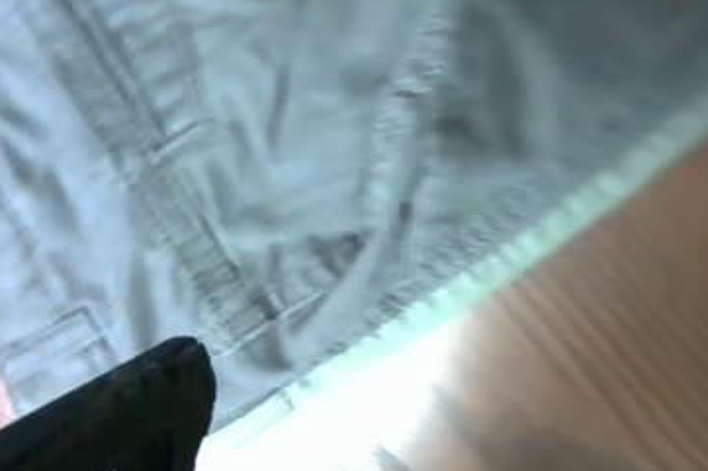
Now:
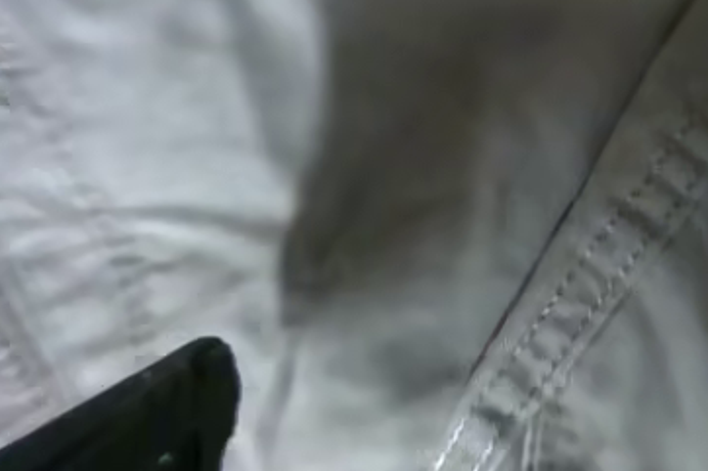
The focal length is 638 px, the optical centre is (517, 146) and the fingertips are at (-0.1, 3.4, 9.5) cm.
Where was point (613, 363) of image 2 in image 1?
[477, 55]
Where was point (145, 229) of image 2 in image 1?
[194, 1]
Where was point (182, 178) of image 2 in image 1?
out of view
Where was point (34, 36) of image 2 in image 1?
out of view
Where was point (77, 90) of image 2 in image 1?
out of view
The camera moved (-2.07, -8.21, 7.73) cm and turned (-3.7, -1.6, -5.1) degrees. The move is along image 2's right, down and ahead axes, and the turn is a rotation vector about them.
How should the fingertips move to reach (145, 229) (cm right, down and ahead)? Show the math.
Match in image 1: (194, 1)
Lens distortion: small
Without the rotation = (194, 1) rotated by (3.7, 1.6, 5.1) degrees = (226, -68)
Shift in y = -68 - 229 = -297 px
Pixels from centre = -68 - 146 = -214 px
Depth = (focal length * move down - pixels from centre * move ahead) / shift = (638 * (-8.21) - (-214) * 7.73) / (-297) = (-5237.98 - (-1654.22)) / (-297) = -3583.76 / (-297) = 12.1 cm
Right of the camera = (x - centre x) * depth / focal length = (145 - 517) * 12.1 / 638 = -7.1 cm
Down from the camera = (y - centre y) * depth / focal length = (229 - 146) * 12.1 / 638 = 1.6 cm
Offset = (right, down, depth) - fingertips = (-7.1, 1.6, 12.1) - (-0.1, 3.4, 9.5) = (-7.0, -1.8, 2.6) cm
Would the fingertips close on that exact spot? no
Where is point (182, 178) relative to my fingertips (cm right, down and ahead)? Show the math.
Match in image 1: out of view, so can't triangulate
Depth by eye ~ 11.4 cm
Right of the camera = (x - centre x) * depth / focal length = (182 - 517) * 11.4 / 638 = -6.0 cm
Down from the camera = (y - centre y) * depth / focal length = (178 - 146) * 11.4 / 638 = 0.6 cm
Offset = (right, down, depth) - fingertips = (-6.0, 0.6, 11.4) - (-0.1, 3.4, 9.5) = (-5.9, -2.8, 1.9) cm
Would the fingertips close on that exact spot? no
